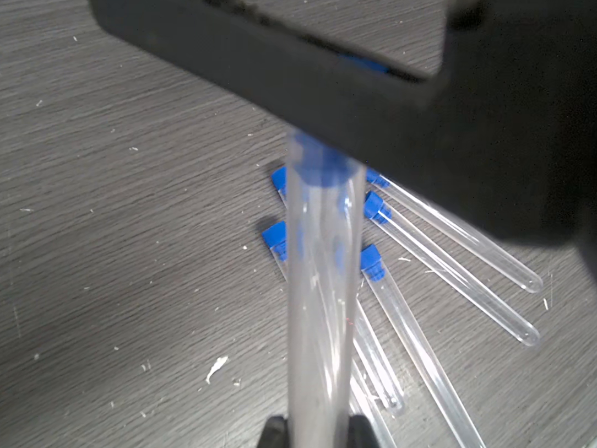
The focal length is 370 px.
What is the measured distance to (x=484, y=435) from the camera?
0.242 m

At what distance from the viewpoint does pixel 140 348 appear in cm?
19.7

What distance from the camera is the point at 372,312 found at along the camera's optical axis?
0.236 metres

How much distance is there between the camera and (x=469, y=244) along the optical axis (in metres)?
0.267

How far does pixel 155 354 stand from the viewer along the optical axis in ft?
0.651

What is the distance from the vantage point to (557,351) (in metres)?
0.271

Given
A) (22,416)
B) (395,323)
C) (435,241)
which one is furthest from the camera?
(435,241)

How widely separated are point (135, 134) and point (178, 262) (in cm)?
7.4

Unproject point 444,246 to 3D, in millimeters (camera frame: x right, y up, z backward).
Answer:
(104, -15, -261)

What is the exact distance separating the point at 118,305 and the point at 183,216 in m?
0.056

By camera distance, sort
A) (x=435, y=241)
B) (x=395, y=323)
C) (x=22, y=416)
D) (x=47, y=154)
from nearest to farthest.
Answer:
(x=22, y=416), (x=47, y=154), (x=395, y=323), (x=435, y=241)

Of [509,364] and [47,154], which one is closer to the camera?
[47,154]

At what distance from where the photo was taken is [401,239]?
25.2 cm

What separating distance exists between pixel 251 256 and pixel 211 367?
63mm

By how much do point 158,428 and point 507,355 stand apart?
0.232 m

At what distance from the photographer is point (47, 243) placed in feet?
0.640

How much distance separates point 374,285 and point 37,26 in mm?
246

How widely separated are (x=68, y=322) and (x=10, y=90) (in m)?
0.122

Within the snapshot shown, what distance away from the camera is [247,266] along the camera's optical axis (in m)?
0.221

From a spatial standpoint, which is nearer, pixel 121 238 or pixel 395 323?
pixel 121 238

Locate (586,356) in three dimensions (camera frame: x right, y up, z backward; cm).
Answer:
(22.2, -9.6, -27.7)

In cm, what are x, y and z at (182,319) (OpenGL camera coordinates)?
(-6.4, -5.0, -20.5)
